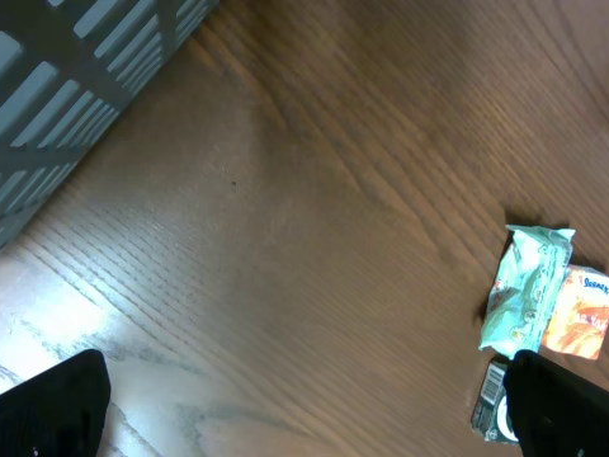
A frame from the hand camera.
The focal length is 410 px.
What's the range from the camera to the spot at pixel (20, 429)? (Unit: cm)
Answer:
7.0 centimeters
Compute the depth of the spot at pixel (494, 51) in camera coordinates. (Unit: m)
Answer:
0.333 meters
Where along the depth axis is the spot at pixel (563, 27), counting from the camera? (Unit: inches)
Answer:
13.6 inches
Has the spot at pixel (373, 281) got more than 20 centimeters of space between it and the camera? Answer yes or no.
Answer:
yes
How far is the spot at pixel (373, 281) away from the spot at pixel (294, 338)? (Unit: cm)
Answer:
7.7 centimeters
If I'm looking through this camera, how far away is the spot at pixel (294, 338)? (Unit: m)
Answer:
0.322 meters
